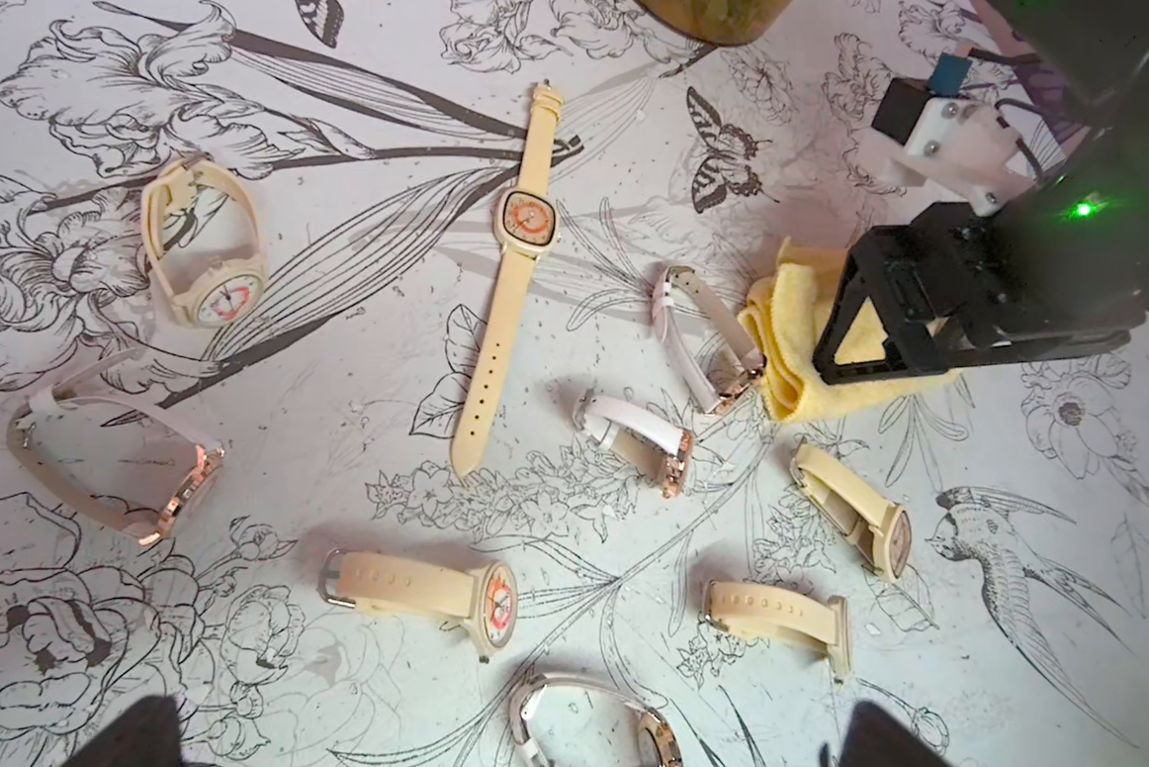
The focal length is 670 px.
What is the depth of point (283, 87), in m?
0.333
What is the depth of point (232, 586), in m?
0.249
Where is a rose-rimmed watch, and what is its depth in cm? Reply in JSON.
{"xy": [618, 429], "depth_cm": 31.4}
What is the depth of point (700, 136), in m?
0.421
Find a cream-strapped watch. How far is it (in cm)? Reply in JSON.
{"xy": [526, 214], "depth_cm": 34.6}
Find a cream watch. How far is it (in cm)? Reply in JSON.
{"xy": [869, 519], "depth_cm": 32.8}
